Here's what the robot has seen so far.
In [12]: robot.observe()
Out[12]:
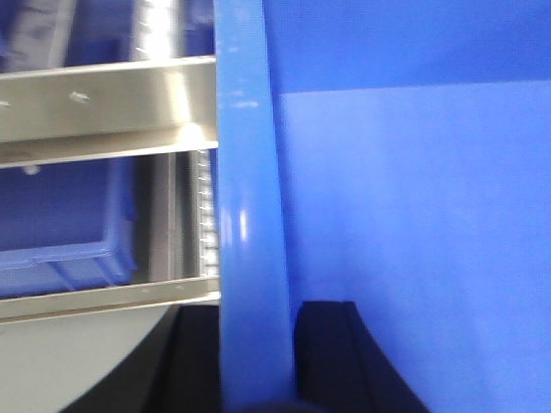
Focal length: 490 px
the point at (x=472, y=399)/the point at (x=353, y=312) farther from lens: point at (x=472, y=399)
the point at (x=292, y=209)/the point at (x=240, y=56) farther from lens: point at (x=292, y=209)
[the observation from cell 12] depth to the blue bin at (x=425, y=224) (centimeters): 29
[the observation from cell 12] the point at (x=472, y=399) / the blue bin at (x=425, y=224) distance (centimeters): 9
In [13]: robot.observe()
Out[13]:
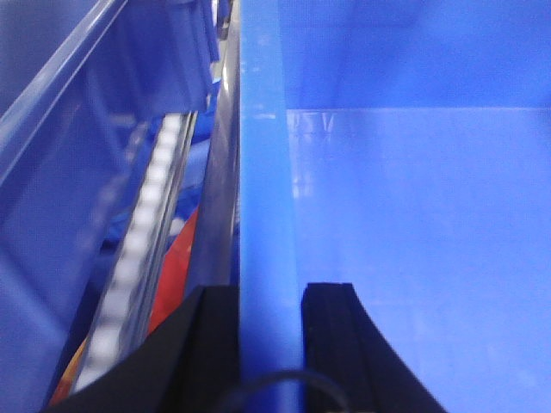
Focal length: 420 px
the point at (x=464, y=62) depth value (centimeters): 31
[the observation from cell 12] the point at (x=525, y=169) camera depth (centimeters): 32
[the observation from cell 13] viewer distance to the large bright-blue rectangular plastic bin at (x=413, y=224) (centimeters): 28
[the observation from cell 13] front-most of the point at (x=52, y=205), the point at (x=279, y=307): point at (x=279, y=307)
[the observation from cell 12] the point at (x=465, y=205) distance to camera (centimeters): 30
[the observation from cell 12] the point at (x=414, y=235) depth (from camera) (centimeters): 29
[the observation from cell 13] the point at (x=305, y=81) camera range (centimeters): 32
